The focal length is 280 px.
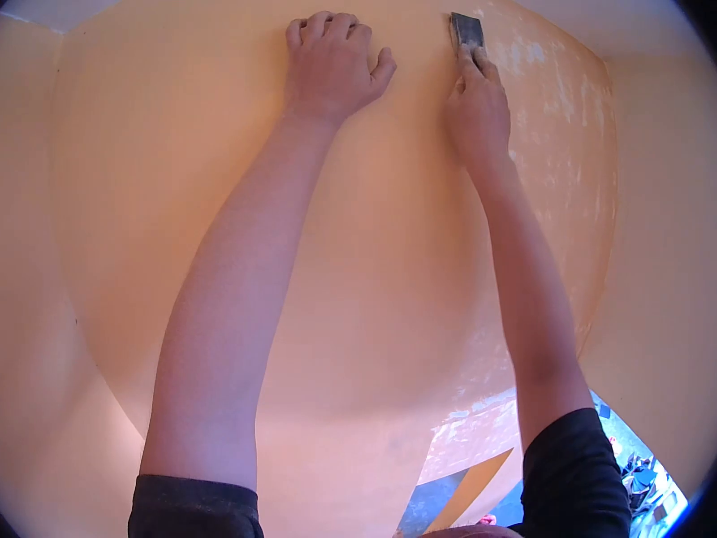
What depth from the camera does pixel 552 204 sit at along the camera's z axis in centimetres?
34.9

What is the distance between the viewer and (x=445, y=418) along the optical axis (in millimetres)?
455

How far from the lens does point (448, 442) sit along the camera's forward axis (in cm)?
58.9

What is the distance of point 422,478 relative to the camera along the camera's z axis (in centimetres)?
64.8

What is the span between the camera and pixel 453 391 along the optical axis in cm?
43.2

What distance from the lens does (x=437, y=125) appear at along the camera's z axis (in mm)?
276

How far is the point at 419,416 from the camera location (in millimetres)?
440

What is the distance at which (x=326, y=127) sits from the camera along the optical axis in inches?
8.34

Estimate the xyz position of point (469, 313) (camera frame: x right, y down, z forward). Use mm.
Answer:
(166, 66, 385)

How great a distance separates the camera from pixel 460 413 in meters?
0.461

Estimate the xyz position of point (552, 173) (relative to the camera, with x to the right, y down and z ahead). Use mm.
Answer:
(309, -146, 334)
